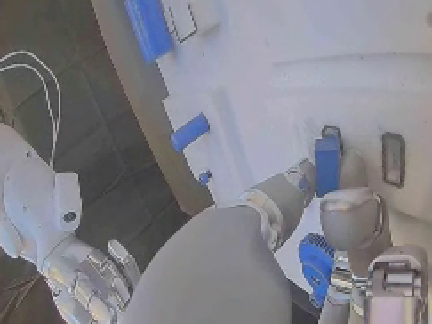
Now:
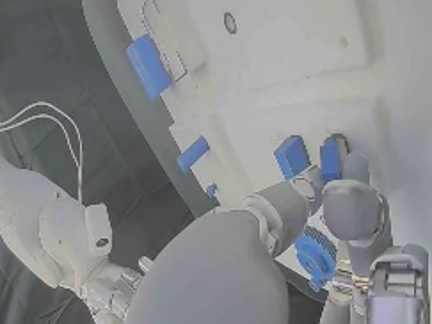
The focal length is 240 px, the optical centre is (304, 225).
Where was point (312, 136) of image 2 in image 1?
[355, 130]
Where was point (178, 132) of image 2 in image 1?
[173, 107]
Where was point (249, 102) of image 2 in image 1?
[271, 78]
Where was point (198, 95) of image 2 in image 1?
[203, 64]
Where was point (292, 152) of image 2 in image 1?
[323, 147]
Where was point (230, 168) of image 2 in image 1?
[231, 155]
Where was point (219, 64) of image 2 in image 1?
[239, 27]
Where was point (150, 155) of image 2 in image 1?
[137, 132]
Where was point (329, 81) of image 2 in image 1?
[392, 66]
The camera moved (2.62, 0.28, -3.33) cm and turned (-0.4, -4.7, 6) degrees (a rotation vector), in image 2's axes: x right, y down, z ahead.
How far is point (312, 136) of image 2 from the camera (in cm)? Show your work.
In image 1: (355, 130)
Lens distortion: too large to triangulate
Depth by eye ≈ 14.8 cm
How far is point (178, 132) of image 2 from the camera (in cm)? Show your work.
In image 1: (173, 107)
Lens distortion: too large to triangulate
Depth by eye ≈ 30.0 cm
